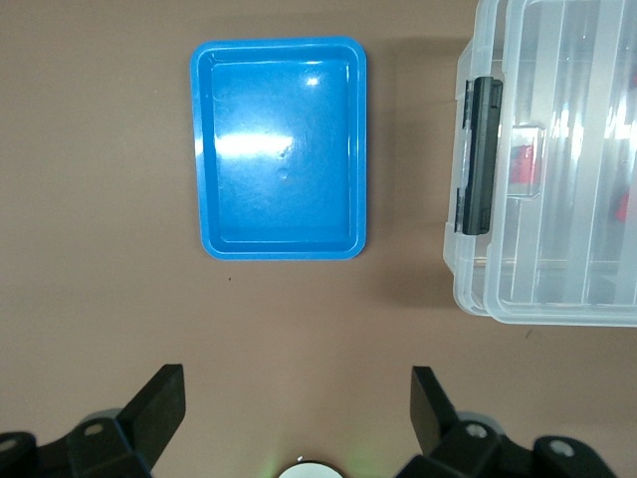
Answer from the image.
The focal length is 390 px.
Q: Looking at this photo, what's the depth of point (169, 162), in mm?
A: It's about 623 mm away.
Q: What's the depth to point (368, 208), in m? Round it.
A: Approximately 0.63 m.
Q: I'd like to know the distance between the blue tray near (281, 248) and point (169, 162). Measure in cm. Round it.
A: About 23 cm apart.
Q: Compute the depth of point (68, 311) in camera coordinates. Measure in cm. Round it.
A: The camera is 68 cm from point (68, 311).
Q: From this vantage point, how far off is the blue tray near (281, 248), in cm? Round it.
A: Looks like 63 cm.
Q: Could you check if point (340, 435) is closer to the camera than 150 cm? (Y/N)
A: Y
